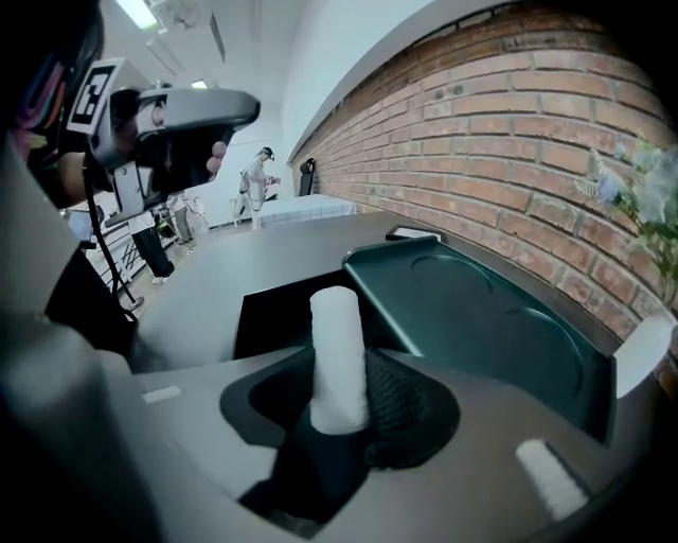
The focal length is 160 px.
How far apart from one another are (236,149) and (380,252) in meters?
4.39

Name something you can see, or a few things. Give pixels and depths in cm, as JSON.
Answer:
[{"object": "white cylinder", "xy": [338, 355], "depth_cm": 9.1}, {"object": "open dark green box", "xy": [277, 309], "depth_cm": 16.0}]

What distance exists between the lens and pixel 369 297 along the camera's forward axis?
0.12 metres

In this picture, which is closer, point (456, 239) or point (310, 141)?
point (456, 239)

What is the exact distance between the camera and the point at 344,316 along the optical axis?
100 millimetres

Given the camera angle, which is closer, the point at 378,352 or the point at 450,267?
the point at 378,352

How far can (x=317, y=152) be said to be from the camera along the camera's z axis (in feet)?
4.63

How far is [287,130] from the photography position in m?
2.10

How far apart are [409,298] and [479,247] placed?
15.79 inches

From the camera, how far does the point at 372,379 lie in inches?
3.33

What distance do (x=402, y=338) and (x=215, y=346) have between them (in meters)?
0.20

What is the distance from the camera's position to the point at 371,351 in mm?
90

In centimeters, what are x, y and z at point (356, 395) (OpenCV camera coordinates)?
(0.9, 7.6, 8.1)

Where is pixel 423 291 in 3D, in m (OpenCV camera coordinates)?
(0.066, 0.019, 0.122)

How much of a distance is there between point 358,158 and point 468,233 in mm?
721

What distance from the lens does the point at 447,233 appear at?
43.3 centimetres

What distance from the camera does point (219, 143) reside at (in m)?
0.10

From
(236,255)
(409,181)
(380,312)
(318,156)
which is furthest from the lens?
(318,156)
